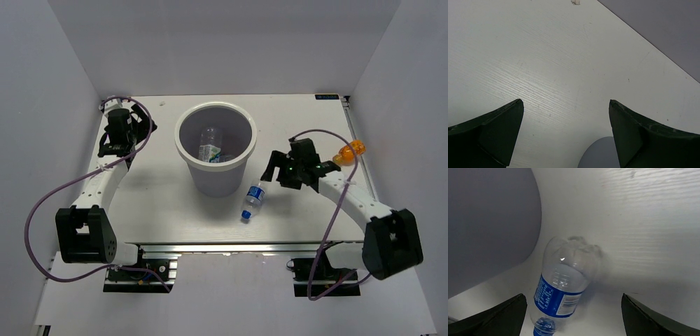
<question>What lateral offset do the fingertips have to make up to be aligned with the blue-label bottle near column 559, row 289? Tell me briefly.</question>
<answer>Something like 0.016 m left.</answer>
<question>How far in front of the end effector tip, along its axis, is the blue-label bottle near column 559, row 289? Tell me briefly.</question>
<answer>I'd say 0.029 m.</answer>
